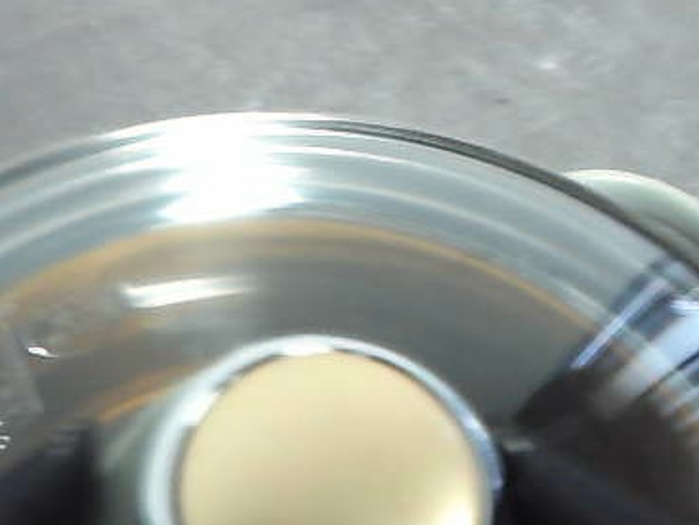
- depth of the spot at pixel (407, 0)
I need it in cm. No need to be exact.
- 48 cm.
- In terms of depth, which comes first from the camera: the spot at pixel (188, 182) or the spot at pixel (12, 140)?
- The spot at pixel (188, 182).
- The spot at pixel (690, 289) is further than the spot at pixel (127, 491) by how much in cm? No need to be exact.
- 7 cm.
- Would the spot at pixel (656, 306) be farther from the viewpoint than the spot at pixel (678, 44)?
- No.
